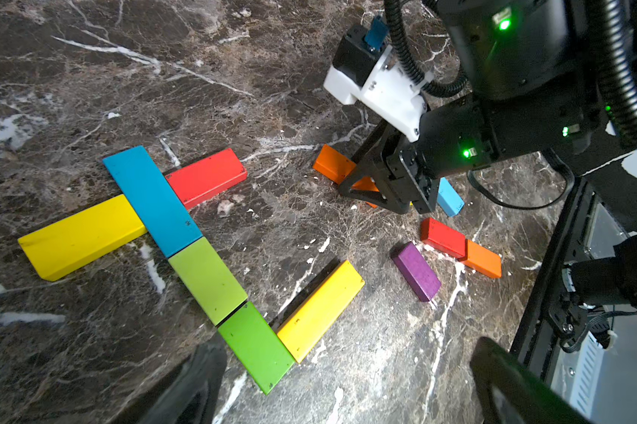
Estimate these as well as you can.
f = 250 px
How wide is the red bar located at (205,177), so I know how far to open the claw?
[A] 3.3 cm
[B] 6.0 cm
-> A
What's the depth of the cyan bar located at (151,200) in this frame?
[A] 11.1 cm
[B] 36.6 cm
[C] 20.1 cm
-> C
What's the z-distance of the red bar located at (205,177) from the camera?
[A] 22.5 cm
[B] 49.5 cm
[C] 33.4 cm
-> A
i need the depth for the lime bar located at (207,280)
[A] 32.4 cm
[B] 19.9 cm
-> B
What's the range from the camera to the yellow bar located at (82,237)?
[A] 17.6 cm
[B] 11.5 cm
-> A
